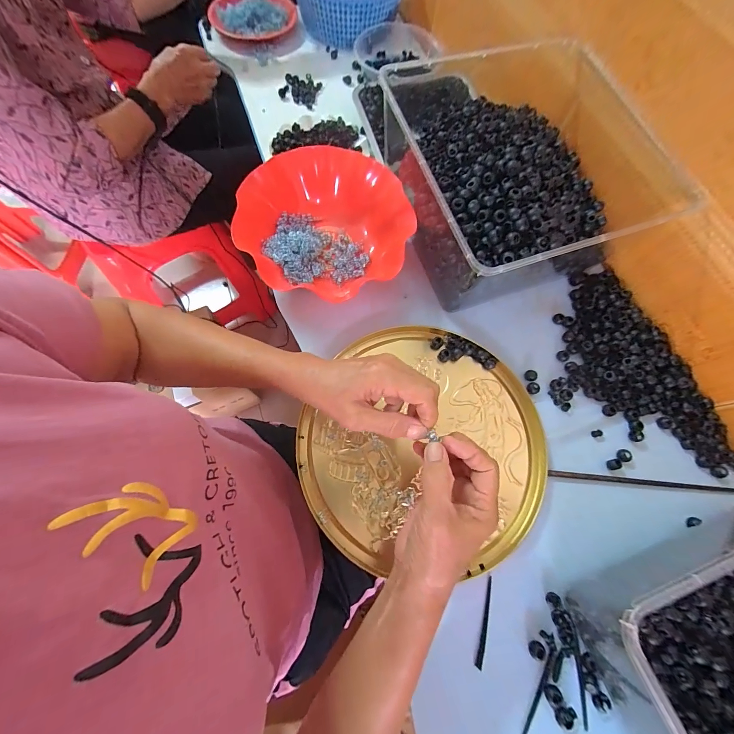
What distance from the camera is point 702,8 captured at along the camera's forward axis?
314 millimetres

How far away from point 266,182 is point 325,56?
1.745 ft

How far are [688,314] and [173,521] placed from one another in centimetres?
59.6

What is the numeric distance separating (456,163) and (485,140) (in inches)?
1.85

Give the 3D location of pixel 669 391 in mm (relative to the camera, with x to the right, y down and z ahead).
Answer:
(395, 32, 421)

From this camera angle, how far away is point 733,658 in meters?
0.295

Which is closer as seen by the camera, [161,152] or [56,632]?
[56,632]

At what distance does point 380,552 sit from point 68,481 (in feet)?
0.986

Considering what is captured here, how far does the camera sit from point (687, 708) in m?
0.292

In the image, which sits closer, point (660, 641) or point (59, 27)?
point (660, 641)

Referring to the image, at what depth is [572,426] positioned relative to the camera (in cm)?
42.1

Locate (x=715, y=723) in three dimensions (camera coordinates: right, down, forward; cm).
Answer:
(30.8, 31.5, 28.5)

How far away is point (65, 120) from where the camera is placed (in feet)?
1.612

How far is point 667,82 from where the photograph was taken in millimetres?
364

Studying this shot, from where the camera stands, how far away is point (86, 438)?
17.3 centimetres

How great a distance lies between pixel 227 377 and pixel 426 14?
2.967 ft

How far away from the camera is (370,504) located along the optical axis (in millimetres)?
374

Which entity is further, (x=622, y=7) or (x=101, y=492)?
(x=622, y=7)

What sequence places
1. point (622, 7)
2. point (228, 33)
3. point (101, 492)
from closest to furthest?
point (101, 492), point (622, 7), point (228, 33)

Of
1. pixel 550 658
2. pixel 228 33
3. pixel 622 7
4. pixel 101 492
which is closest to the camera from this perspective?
pixel 101 492

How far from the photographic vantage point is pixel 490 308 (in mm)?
467

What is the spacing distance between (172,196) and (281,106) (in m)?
0.295

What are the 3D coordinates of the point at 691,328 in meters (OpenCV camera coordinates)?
(0.418, -0.050, 0.416)
